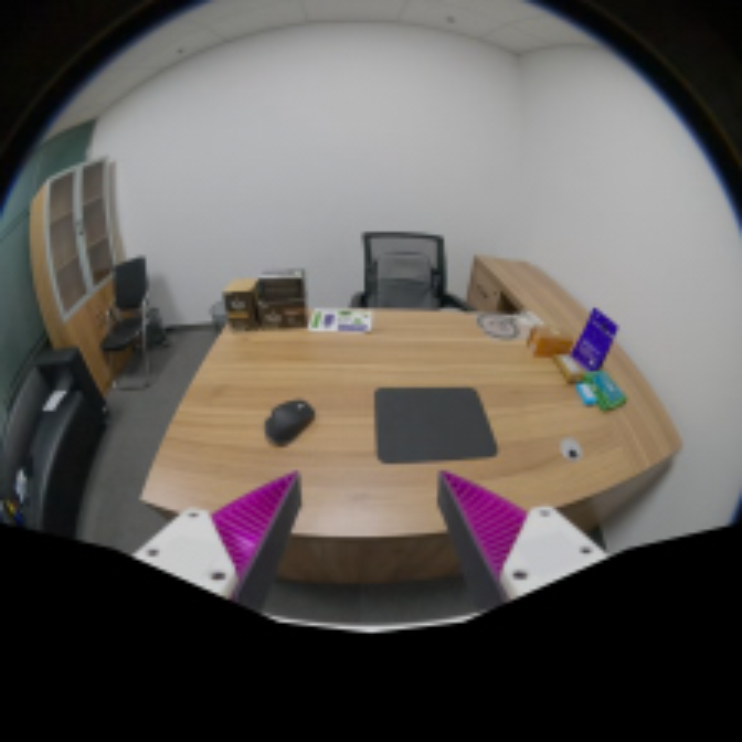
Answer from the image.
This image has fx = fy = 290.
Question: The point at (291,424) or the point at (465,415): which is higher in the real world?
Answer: The point at (291,424)

